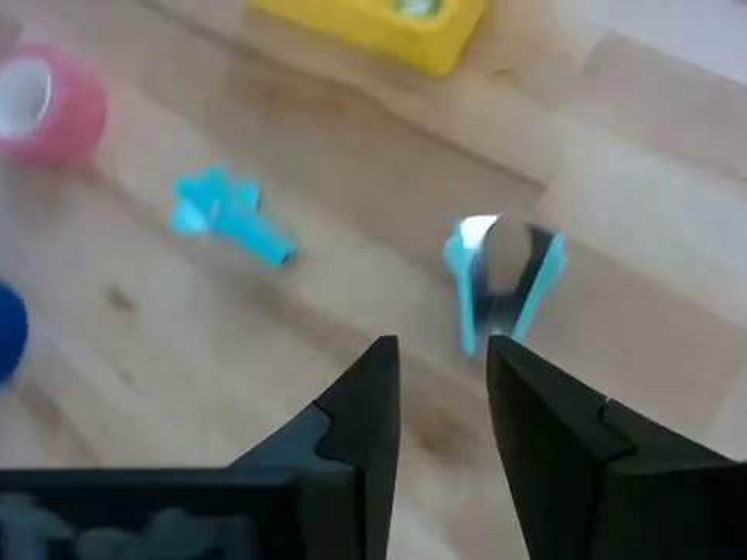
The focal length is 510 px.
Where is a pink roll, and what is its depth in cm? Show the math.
Location: (41, 95)
Opposite edges: (21, 157), (63, 55)
Apparent size = sqrt((63 - 21)^2 + (157 - 55)^2) = 110 px
Physical size ≈ 5.7 cm
Distance = focal length * physical size / apparent size = 510 * 5.7 / 110 = 26.4 cm
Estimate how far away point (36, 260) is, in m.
0.271
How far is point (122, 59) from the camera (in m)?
0.280
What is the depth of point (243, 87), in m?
0.257
